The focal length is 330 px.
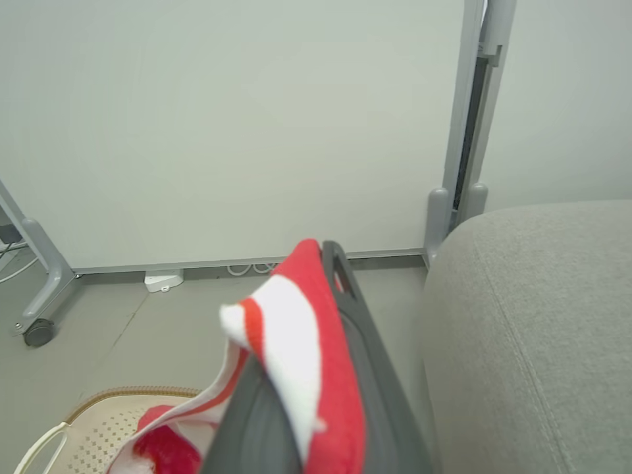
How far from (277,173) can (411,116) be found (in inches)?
10.89

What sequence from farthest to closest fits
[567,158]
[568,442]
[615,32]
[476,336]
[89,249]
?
[89,249] > [567,158] > [615,32] > [476,336] > [568,442]

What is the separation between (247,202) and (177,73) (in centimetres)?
27.0

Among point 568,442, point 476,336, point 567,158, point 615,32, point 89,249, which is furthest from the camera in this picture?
point 89,249

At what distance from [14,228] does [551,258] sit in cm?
152.7

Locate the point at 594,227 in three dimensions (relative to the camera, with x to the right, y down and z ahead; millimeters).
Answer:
(305, -10, 337)

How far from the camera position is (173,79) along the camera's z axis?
550mm

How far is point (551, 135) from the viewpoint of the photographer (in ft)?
1.908

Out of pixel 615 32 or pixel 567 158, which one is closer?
pixel 615 32

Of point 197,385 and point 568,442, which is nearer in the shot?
point 568,442

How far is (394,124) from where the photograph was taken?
0.583 m

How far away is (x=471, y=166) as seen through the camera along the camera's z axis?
0.631m

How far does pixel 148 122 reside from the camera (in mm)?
597

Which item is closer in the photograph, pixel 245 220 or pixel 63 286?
pixel 245 220

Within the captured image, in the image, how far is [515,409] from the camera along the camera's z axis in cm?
23.6

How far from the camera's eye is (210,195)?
0.688m

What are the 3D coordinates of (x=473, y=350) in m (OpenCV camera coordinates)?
(0.150, 0.108, 0.301)

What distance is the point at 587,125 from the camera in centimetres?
56.5

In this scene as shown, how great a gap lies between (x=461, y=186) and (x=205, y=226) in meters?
0.571

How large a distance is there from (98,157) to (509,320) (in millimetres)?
748

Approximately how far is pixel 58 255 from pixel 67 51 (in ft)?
1.690

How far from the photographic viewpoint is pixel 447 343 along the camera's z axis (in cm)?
35.8

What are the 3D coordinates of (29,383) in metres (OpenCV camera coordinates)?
(-0.606, 0.310, 0.662)
